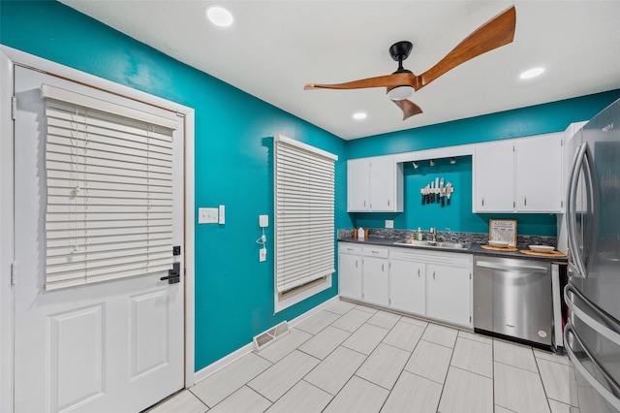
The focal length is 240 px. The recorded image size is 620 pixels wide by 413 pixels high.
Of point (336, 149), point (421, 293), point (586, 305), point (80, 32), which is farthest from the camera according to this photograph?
point (336, 149)

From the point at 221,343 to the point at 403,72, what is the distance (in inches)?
106

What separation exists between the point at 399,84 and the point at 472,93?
1.39 meters

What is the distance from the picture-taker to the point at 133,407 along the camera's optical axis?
1.63m

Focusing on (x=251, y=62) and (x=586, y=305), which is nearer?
(x=586, y=305)

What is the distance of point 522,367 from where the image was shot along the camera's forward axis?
2156 mm

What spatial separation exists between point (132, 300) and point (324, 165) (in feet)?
8.61

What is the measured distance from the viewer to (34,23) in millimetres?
1307

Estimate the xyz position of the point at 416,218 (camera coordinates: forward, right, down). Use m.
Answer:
(3.77, 1.66, 0.19)

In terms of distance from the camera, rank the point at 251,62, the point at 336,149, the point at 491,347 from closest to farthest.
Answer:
the point at 251,62 < the point at 491,347 < the point at 336,149

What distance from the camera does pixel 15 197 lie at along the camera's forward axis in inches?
49.1

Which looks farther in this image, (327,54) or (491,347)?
(491,347)

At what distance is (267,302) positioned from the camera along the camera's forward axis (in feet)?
8.68

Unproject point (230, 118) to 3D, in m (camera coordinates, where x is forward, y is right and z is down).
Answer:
(2.30, -0.76, -0.84)

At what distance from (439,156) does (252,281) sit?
2961 millimetres

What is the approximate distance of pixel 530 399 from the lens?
5.89 feet

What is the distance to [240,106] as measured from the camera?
240 cm

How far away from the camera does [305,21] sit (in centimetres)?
154

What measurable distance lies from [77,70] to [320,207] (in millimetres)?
2623

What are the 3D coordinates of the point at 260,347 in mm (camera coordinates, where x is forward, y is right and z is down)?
(2445, -506, 1430)

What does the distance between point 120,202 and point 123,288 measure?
1.89ft

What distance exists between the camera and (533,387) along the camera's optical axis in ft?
6.30

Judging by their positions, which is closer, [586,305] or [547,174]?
[586,305]
